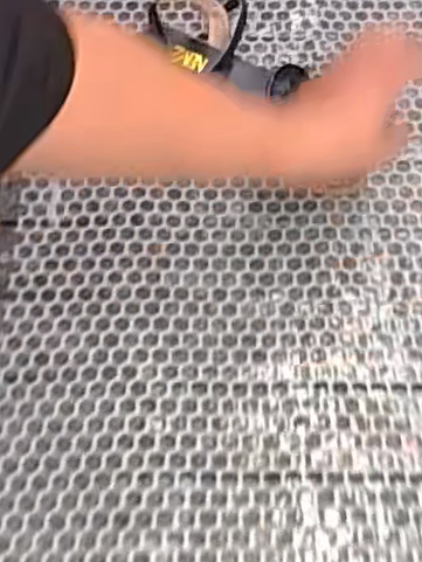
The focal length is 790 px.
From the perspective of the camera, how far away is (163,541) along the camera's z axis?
567 mm

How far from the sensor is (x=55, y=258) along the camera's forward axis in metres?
0.65

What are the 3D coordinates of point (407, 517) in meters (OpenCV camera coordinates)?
(0.139, 0.166, 0.583)

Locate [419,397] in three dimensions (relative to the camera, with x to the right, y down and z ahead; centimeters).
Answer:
(15.7, 8.7, 61.4)

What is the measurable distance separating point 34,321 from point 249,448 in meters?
0.19

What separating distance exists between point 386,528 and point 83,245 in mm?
312

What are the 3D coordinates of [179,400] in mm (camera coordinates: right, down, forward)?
(-24, 88, 606)

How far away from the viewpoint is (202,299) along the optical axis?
25.14 inches

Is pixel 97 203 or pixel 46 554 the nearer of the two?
pixel 46 554

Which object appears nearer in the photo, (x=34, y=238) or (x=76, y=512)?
(x=76, y=512)

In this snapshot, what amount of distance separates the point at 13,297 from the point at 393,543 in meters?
0.34

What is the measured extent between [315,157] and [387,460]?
0.23m

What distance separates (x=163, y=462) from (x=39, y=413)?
99 mm

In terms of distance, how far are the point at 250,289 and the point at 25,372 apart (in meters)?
0.19

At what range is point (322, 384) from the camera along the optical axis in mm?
617

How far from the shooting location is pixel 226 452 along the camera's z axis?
594 mm

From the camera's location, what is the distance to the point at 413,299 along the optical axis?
64.2cm

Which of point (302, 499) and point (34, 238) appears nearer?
point (302, 499)

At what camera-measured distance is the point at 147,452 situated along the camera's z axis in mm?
589

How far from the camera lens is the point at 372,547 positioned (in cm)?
57.6

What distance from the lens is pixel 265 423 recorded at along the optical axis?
1.982 feet
